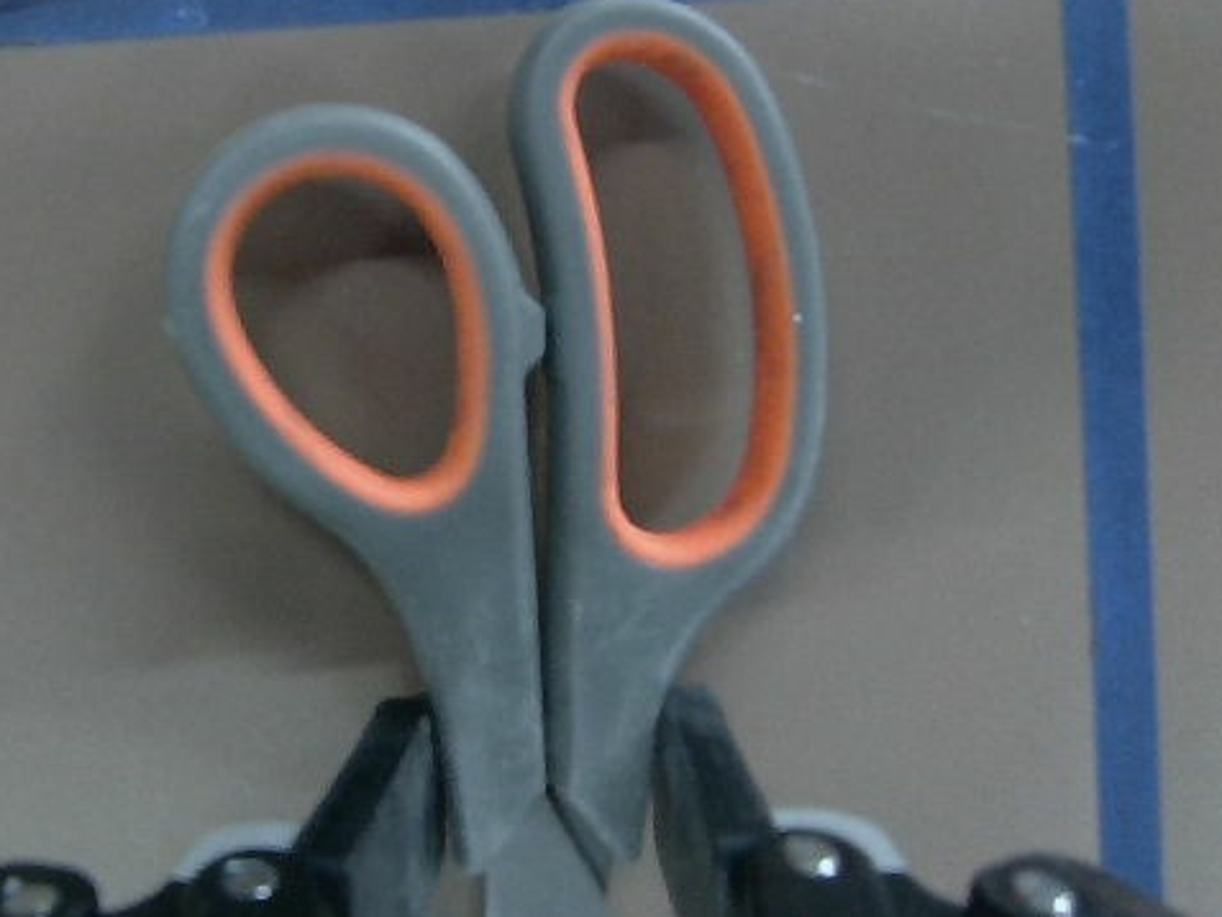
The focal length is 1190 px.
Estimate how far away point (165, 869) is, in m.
0.15
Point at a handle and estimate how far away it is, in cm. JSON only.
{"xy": [631, 600], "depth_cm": 14.5}
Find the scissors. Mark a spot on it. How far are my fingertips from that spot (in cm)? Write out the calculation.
Where the fingertips would meet: pixel (534, 765), depth ~ 16.0 cm
Scissors: pixel (546, 667), depth ~ 14.6 cm
Ahead = object depth - fingertip depth = 14.6 - 16.0 = -1.4 cm
Right of the fingertips ~ 0.0 cm
Down from the fingertips ~ -1.7 cm
Straight-line distance = sqrt(ahead**2 + right**2 + down**2) = sqrt((-1.4)**2 + 0.0**2 + (-1.7)**2) = 2.2 cm
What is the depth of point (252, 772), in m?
0.15
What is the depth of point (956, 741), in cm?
16.7
